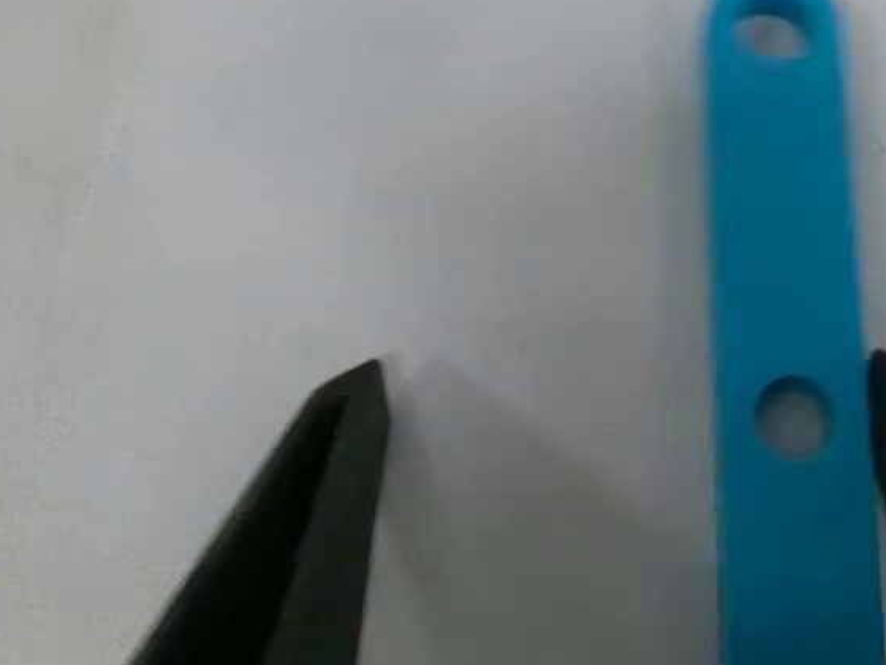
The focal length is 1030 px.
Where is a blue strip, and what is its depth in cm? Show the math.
Location: (798, 548)
Edge pixels: (716, 461), (873, 453)
Span in the image = √((873 − 716)² + (461 − 453)²) = 157 px
Physical span ≈ 1.8 cm
Distance from the camera = focal length × physical span ÷ span in the image = 1030 × 1.8 ÷ 157 = 11.8 cm
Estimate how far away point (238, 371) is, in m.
0.13
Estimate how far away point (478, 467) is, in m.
0.13
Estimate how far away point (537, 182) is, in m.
0.14
